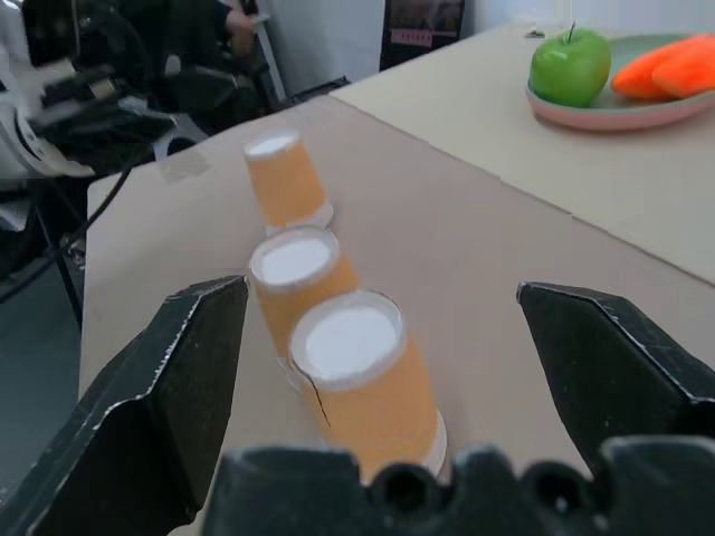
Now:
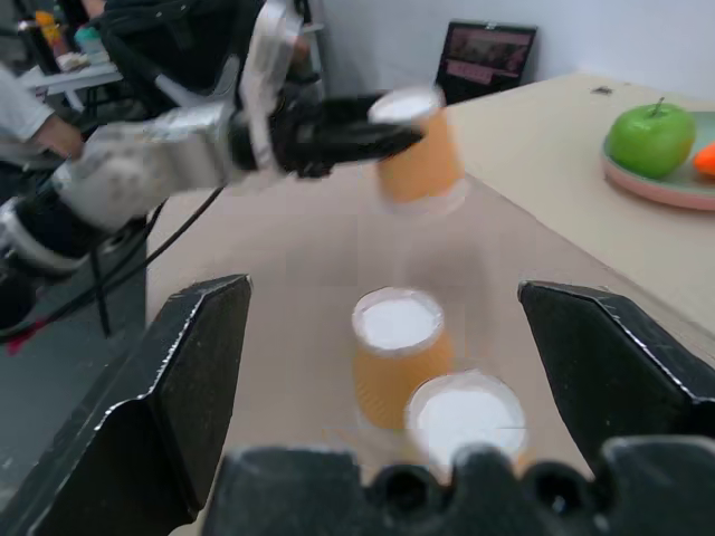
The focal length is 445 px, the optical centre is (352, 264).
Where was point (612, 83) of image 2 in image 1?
[545, 27]
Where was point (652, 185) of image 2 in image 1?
[575, 112]
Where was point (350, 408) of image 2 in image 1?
[278, 363]
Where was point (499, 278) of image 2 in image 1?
[429, 222]
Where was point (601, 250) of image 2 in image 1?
[529, 182]
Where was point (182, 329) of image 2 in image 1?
on the gripper
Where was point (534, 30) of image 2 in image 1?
out of view
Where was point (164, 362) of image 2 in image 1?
on the gripper
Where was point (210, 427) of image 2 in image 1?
on the gripper
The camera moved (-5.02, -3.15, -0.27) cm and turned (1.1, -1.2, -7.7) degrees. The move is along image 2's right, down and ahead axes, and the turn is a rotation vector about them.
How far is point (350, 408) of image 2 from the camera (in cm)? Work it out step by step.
Match in image 1: (278, 363)
Lens distortion: small
Without the rotation = (278, 363) rotated by (-1.1, 1.2, 7.7) degrees = (274, 361)
Shift in x = 274 - 350 = -76 px
Pixels from centre = 274 - 352 = -78 px
Depth = (focal length × move right - pixels from centre × move ahead) / shift = (445 × (-5.02) - (-78) × (-0.27)) / (-76) = (-2233.9 - 21.06) / (-76) = -2254.96 / (-76) = 29.7 cm
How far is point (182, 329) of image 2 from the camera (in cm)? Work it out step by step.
Match in image 1: it moves with the camera, so can't triangulate
Estimated depth ≈ 6.7 cm
